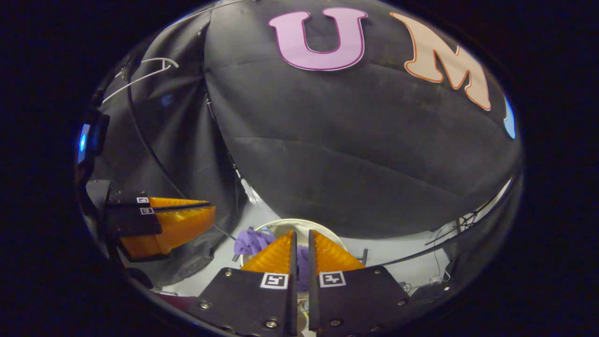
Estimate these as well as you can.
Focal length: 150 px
Question: Camera distance of the spot at (284,200)? Report lengths in cm. A rough figure will do. Say it as you would aloud.
Answer: eighty-one centimetres

Question: Can you tell how far the spot at (211,84) is from the camera? Report lengths in cm. A rough figure will do. Say it as you would aloud.
Answer: forty-six centimetres

Question: Of the spot at (405,106) and the spot at (362,129), which lies nearer to the camera?
Answer: the spot at (405,106)

Question: From this vantage point, how far off is the spot at (392,235)? Report lengths in cm. A rough figure will do. Say it as you would aloud.
Answer: sixty-seven centimetres

Question: Report the point-to-point distance between the spot at (211,84) and the spot at (362,129). Report lengths in cm. A rough figure will do. Say it as you would aloud.
Answer: sixty-five centimetres

